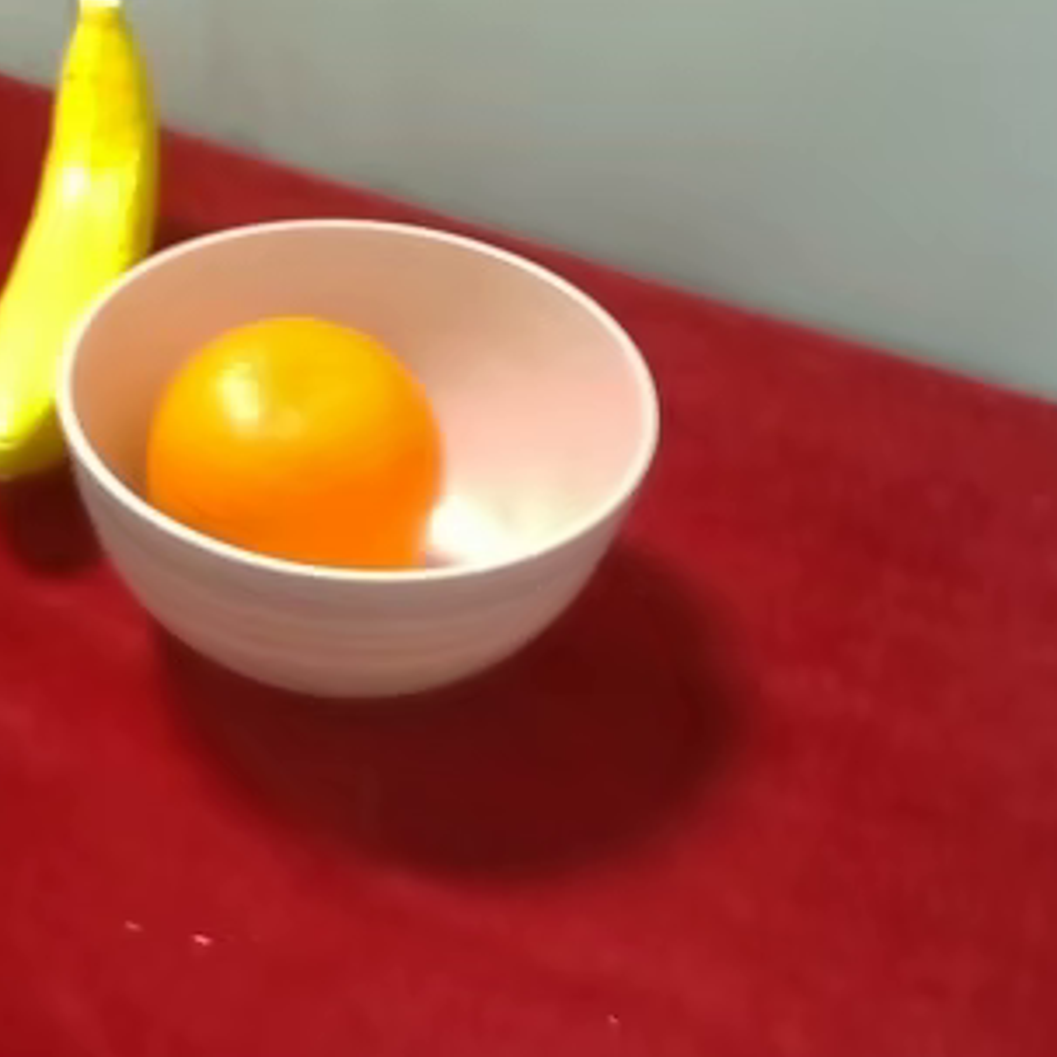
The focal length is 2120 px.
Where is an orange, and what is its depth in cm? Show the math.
Location: (294, 437)
Endpoints: (156, 411), (440, 467)
Size in the image = sqrt((440 - 156)^2 + (467 - 411)^2) = 289 px
Physical size: about 7.3 cm
Distance = focal length * physical size / size in the image = 2120 * 7.3 / 289 = 53.6 cm
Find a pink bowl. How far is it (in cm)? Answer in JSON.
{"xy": [542, 462], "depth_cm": 59.9}
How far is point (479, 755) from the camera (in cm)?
53.9
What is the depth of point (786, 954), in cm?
50.1
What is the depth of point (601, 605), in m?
0.58
